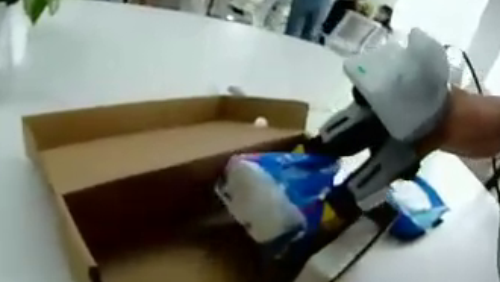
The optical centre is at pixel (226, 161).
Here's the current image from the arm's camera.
Roughly where is the pack relative to the camera, in millimeters? Use x right, y down, z forward for the axes and give x, y, z.
Answer:
(39, 32, 252)
